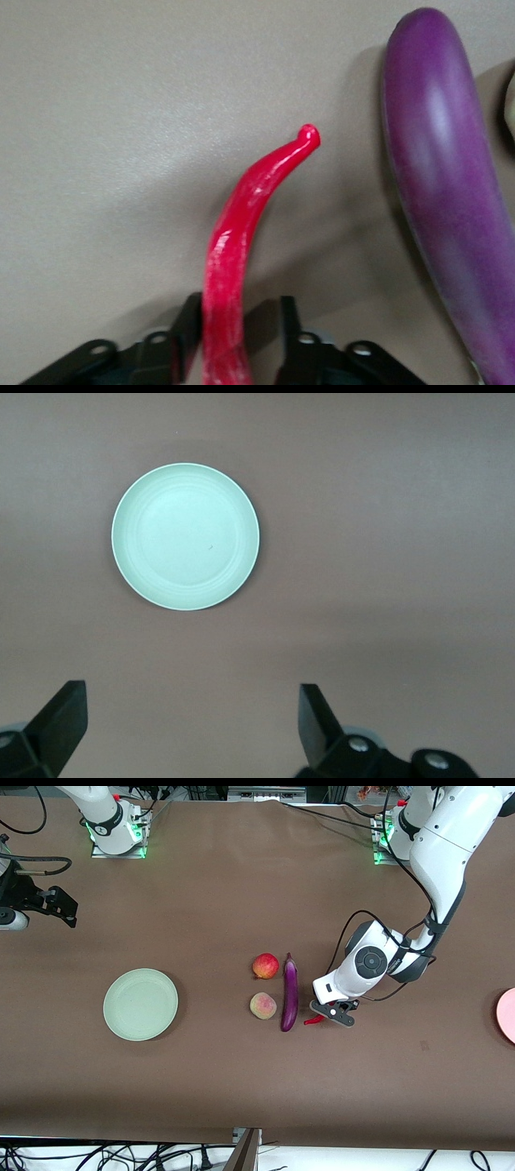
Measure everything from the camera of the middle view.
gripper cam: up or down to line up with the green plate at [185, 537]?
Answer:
Up
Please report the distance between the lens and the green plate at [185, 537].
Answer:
56.6 cm
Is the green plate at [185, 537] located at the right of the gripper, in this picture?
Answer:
No
